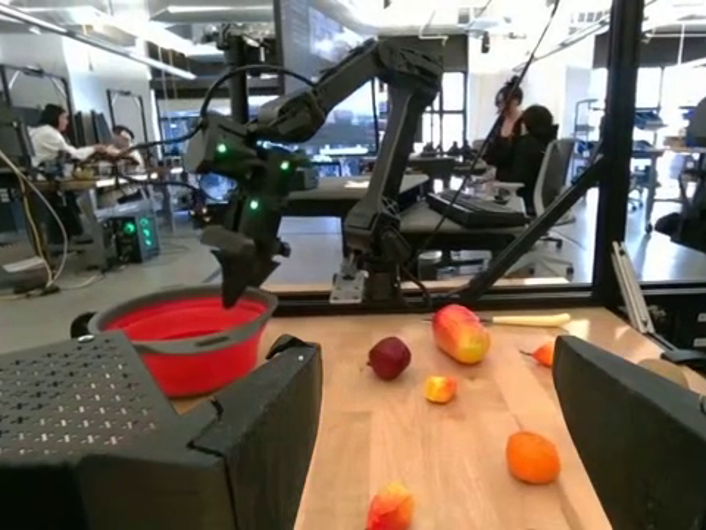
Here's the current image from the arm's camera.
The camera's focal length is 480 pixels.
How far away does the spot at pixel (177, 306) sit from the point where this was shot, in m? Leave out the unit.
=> 0.648
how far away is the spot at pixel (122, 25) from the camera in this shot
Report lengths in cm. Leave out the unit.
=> 523.2
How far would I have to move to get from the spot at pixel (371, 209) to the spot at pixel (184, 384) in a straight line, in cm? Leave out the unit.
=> 38.1
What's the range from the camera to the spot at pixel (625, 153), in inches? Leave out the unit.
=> 26.8
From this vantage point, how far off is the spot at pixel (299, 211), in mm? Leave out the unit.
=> 1242
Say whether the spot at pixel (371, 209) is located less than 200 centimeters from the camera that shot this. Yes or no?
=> yes
